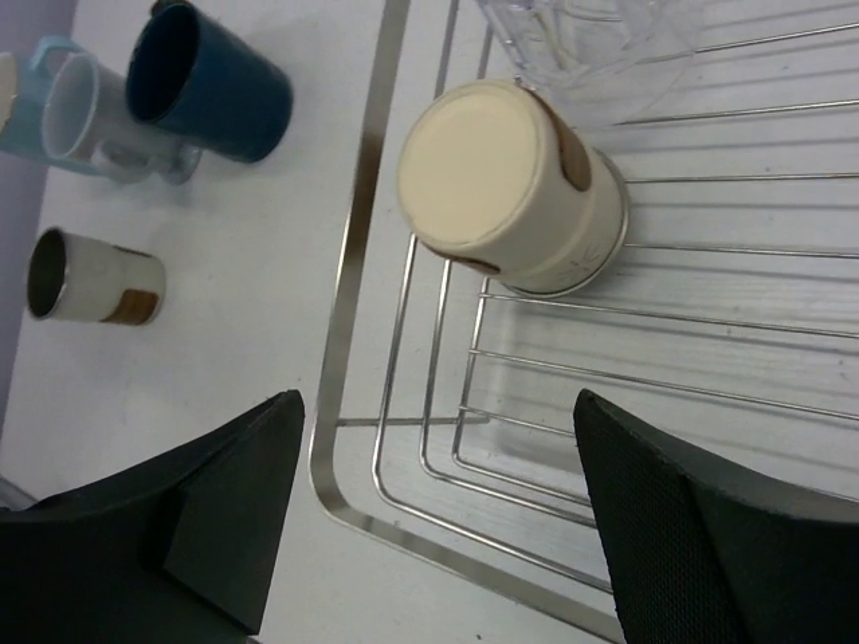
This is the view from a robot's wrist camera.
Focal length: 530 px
(1) Of the tan cup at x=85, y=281 and the navy mug at x=197, y=83, which is farther away from the fingertips on the gripper? Format: JSON
Solution: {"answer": "tan cup"}
(2) Horizontally in the photo, is the path from the cream mug at x=505, y=193 to the tan cup to the right or to the left? Format: JSON
Solution: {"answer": "left"}
(3) If a person carried the cream mug at x=505, y=193 to the navy mug at x=197, y=83, would they be moving it farther from the camera or closer to the camera? Format: JSON
Solution: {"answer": "farther"}
